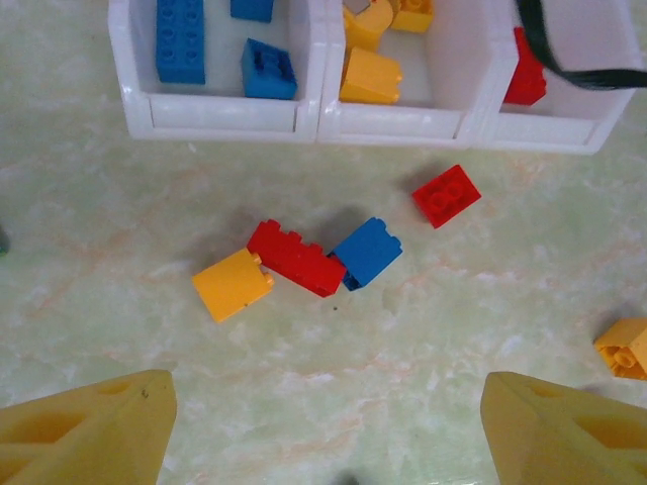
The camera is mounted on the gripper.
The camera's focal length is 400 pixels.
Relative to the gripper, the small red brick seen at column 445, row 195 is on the right.
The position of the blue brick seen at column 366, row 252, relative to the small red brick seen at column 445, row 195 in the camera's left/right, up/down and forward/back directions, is 6 cm to the left, 4 cm down and 4 cm back.
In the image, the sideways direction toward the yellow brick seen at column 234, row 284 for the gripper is left.
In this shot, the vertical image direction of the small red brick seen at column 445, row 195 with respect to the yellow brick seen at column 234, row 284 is up.
